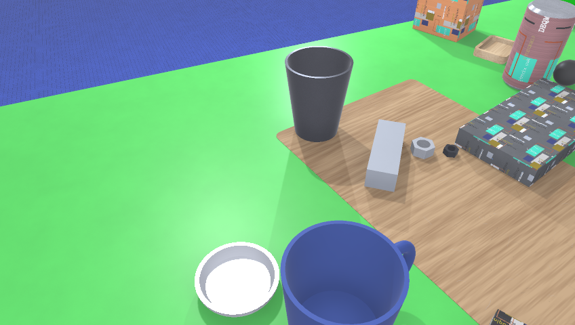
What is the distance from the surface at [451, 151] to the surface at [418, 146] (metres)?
0.042 m
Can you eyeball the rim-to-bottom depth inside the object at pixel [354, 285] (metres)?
0.086 m
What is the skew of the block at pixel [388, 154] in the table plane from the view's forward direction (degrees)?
17°
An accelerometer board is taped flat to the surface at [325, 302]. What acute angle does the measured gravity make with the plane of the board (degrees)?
90°
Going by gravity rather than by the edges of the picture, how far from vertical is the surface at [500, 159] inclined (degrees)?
0°
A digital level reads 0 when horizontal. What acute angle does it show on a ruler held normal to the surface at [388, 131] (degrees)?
90°
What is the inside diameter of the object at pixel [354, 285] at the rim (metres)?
0.085 m
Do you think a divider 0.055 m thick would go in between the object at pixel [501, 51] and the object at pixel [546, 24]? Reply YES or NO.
NO
